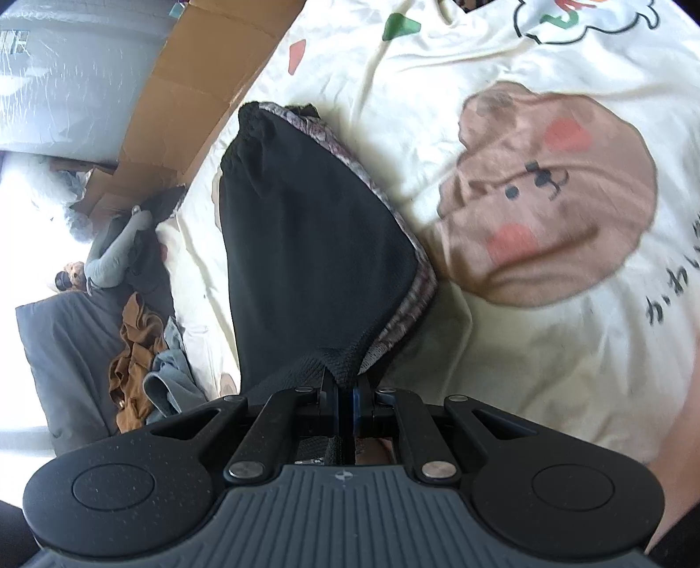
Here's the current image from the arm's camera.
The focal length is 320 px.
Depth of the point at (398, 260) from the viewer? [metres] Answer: 0.264 m.
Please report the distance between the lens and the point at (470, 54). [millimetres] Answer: 242 mm.
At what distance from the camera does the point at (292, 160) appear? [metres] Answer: 0.368 m.
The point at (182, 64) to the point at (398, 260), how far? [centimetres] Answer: 66.5 cm.
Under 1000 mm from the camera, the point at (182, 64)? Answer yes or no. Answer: Yes.
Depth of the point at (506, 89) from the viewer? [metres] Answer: 0.218 m.
